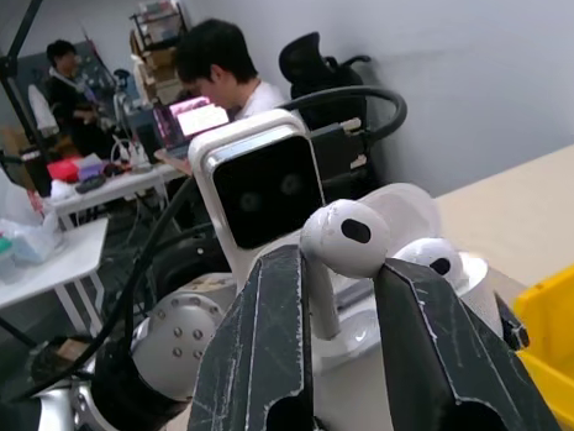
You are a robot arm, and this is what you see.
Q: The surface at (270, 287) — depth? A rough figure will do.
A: Estimated at 3 in.
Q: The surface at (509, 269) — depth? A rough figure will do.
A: Estimated at 21 in.
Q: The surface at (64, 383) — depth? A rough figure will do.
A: Estimated at 13 in.
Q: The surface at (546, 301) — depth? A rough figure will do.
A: Estimated at 14 in.
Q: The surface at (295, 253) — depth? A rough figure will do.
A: Estimated at 4 in.
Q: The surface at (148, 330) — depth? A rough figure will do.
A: Estimated at 11 in.
